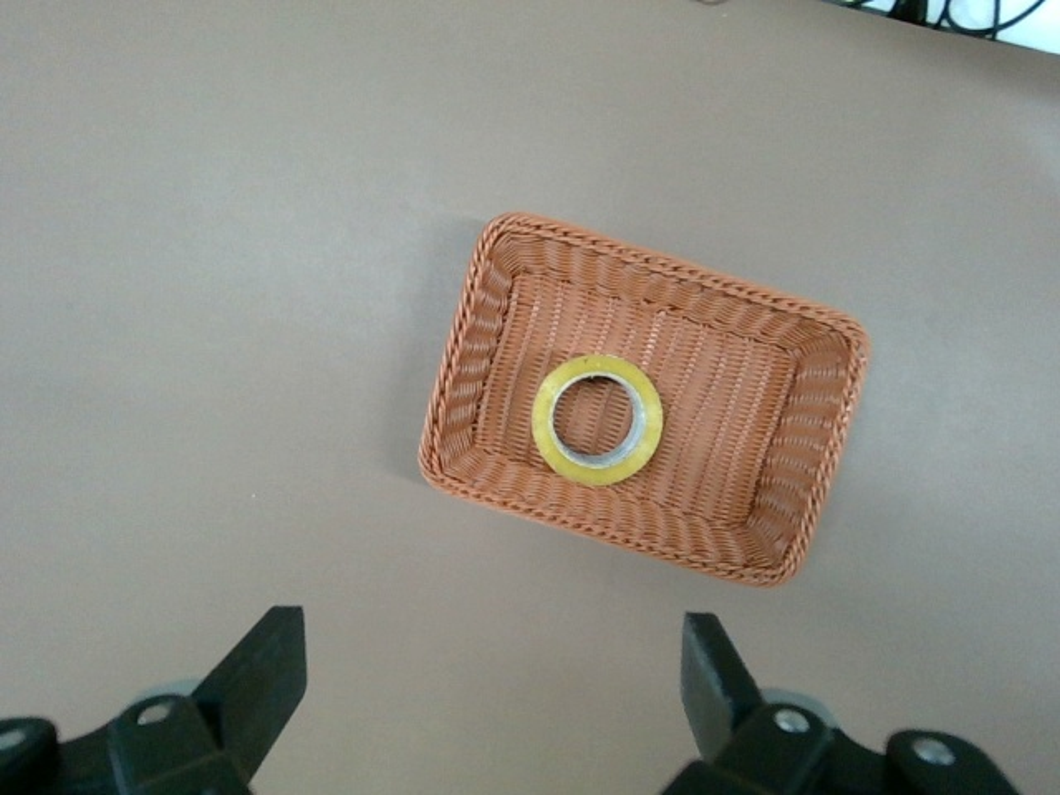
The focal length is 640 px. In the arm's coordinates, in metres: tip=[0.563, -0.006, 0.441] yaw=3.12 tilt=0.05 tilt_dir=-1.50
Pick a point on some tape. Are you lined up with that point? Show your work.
Tape: at (616, 464)
Going straight down, the gripper lands at: (528, 452)
Offset right in the image ≈ 0.080 m
Offset up in the image ≈ -0.008 m
Image right, in the arm's axes = (cos(yaw), sin(yaw)) = (cos(3.12), sin(3.12)) = (-1.000, 0.022)
Image up, in the arm's axes = (-sin(yaw), cos(yaw)) = (-0.022, -1.000)
Move = offset right × image right + offset up × image up = 0.080 × (-1.000, 0.022) + (-0.008) × (-0.022, -1.000) = (-0.080, 0.010) m
Target = tip + move = (0.563, -0.006) + (-0.080, 0.010) = (0.483, 0.004) m
Distance to move = √((-0.080)² + 0.010²) = 0.081 m
Lined up (within 0.02 m)? 0.081 ≥ 0.02, so no
